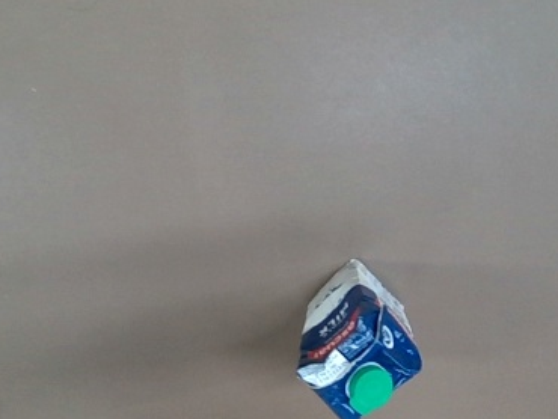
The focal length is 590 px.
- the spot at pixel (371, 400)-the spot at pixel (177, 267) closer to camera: The spot at pixel (371, 400)
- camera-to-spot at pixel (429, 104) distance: 579 mm
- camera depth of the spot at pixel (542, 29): 562 mm
